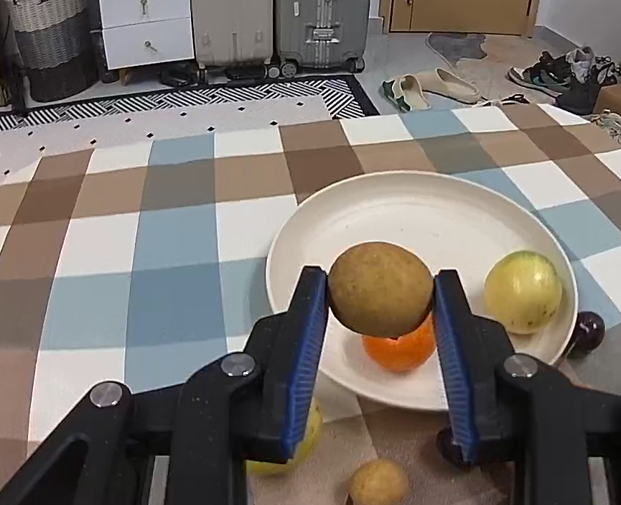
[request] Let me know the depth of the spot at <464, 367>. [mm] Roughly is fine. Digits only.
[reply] 84
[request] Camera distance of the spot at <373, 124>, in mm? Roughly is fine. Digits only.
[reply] 442
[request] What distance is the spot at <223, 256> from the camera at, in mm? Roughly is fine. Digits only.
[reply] 314
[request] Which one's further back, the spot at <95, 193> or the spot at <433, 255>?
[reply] spot at <95, 193>
